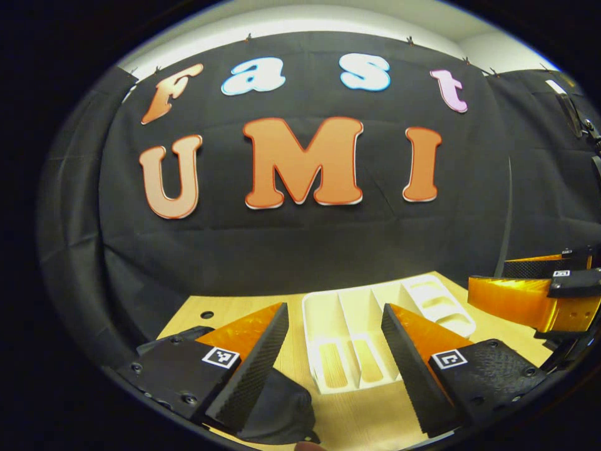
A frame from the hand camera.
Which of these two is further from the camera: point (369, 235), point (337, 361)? point (369, 235)
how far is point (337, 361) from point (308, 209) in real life about 0.510m
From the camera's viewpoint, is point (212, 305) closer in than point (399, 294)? nope
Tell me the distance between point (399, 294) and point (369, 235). about 0.279m
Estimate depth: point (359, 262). about 0.700m
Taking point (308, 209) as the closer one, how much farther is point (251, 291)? about 0.120m
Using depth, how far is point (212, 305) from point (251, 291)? about 0.193m
